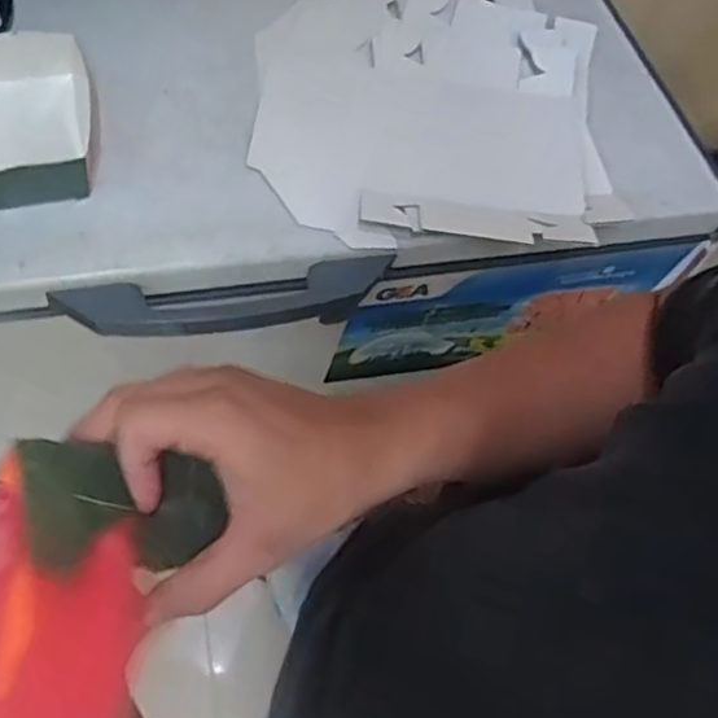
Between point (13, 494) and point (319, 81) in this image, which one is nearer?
point (13, 494)

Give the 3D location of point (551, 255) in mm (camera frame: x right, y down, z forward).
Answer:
(196, -116, 837)

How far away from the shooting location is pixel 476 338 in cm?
99.4

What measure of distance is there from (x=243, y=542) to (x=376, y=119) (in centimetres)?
60.5

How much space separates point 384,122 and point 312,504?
587 mm

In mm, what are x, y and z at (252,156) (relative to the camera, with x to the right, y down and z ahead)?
(-117, -218, 762)

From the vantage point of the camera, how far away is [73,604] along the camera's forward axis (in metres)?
0.29

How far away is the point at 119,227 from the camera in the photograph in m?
0.69

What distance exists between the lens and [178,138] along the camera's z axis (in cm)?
74.1

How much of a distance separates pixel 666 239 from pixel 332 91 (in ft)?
1.28

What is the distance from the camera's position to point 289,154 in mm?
785

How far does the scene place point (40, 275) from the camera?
65.6 cm

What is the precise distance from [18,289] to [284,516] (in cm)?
45.3

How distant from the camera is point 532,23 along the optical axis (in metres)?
0.86

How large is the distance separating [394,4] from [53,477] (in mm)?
766

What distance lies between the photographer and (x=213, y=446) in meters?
0.32

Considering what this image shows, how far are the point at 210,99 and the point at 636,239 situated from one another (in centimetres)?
48.1

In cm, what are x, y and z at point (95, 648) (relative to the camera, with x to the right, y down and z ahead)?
(-10.7, 11.4, 29.5)

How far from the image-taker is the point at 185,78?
2.650 ft
